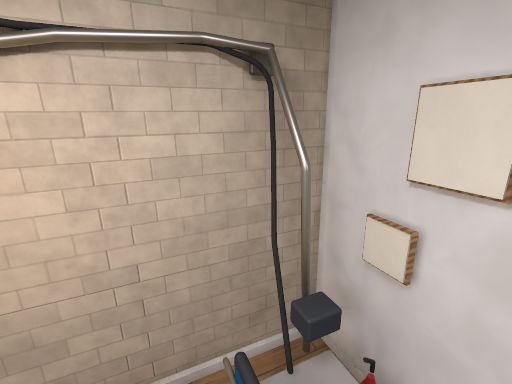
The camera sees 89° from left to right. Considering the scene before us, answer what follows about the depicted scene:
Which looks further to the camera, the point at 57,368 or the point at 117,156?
the point at 57,368

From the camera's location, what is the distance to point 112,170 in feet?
5.078

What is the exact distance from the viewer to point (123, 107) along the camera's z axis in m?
1.493

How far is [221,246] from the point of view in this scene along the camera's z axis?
1.976m

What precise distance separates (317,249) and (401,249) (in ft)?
3.078

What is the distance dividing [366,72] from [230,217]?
134.6 centimetres

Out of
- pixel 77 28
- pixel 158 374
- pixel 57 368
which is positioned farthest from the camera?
pixel 158 374

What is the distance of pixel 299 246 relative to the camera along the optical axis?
90.51 inches

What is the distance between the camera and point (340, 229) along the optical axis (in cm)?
209.1

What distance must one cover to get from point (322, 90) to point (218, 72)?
0.829m

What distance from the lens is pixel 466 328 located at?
1.318 metres

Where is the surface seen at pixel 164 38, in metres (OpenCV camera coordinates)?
(-0.492, -0.825, 1.399)

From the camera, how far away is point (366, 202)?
1810 mm

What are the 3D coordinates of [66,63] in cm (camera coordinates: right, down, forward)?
(-97.7, -66.3, 134.1)

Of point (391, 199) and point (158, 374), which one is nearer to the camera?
point (391, 199)

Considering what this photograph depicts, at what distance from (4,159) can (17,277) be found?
0.674 meters

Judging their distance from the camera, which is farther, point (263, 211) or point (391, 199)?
point (263, 211)

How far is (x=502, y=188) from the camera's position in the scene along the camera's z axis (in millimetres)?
1061

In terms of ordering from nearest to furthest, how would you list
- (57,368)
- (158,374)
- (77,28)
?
(77,28) < (57,368) < (158,374)

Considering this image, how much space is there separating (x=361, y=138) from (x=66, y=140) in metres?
1.795

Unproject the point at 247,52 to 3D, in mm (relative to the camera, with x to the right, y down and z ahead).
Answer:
(-56, -914, 1704)

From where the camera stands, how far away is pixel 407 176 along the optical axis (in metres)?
1.448

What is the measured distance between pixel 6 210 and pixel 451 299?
7.886ft
